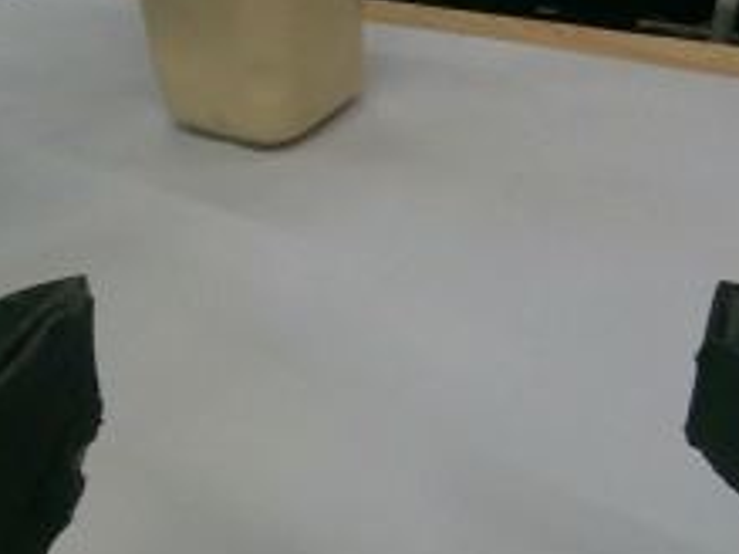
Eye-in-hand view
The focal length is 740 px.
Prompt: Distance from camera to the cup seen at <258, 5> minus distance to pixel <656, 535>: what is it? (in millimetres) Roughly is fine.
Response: 117 mm.

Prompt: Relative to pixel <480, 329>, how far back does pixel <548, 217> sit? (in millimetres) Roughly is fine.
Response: 48 mm.

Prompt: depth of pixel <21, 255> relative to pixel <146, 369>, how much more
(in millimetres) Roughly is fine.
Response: 54 mm.

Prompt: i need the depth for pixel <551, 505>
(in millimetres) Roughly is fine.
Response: 185 mm.

